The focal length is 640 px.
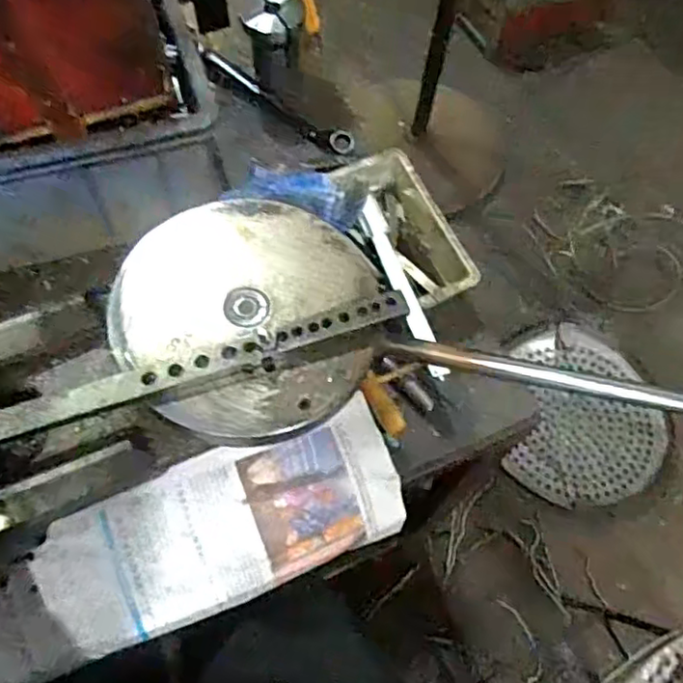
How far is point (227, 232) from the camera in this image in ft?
1.623

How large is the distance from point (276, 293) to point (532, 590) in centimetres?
98.6

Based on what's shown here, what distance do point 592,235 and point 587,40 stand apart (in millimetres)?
592

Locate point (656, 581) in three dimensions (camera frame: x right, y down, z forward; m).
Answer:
(0.612, 0.466, 1.254)

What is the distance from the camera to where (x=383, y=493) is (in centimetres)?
53.8

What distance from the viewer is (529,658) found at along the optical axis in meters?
1.175

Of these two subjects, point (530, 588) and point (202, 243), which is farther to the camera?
point (530, 588)

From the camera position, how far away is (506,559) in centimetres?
124.7

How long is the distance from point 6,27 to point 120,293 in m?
0.200

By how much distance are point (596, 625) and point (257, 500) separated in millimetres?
906

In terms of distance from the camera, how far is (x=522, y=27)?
1725 millimetres

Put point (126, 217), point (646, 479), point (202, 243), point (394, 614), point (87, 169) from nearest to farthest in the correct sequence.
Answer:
1. point (202, 243)
2. point (87, 169)
3. point (126, 217)
4. point (394, 614)
5. point (646, 479)

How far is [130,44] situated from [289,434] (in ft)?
1.051

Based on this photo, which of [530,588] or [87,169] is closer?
[87,169]

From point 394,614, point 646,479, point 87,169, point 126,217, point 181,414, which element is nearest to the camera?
point 181,414

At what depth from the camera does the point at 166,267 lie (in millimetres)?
478

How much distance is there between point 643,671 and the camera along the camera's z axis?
1.807ft

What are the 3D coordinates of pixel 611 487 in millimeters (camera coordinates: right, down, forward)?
(545, 295, 1303)

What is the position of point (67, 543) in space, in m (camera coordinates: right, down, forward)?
(-0.207, 0.153, 0.487)

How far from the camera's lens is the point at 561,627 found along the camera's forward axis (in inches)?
46.34

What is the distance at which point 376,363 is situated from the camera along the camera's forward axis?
1.966ft

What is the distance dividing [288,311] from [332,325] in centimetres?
3.9

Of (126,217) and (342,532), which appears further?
(126,217)
